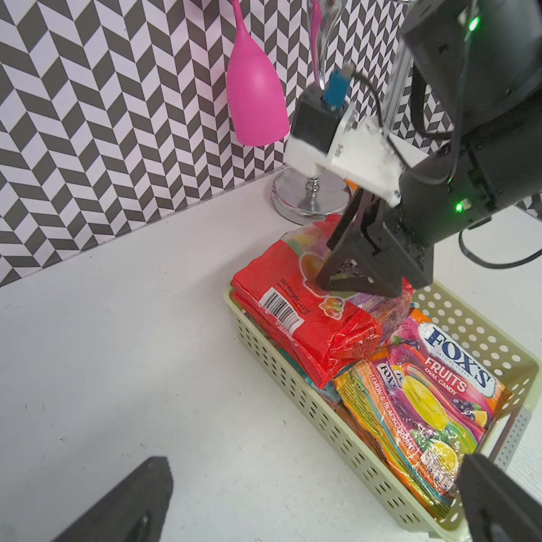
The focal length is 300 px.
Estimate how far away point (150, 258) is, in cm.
45.7
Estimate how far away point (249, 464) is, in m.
0.306
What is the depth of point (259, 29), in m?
0.444
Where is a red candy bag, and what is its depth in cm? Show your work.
Pixel: (330, 328)
Endpoints: (276, 242), (375, 348)
Span in pixels = sqrt((375 - 276)^2 + (348 - 242)^2) = 145 px
Actual span ≈ 14.5 cm
Depth = focal length * actual span / span in pixels = 300 * 14.5 / 145 = 30.0 cm
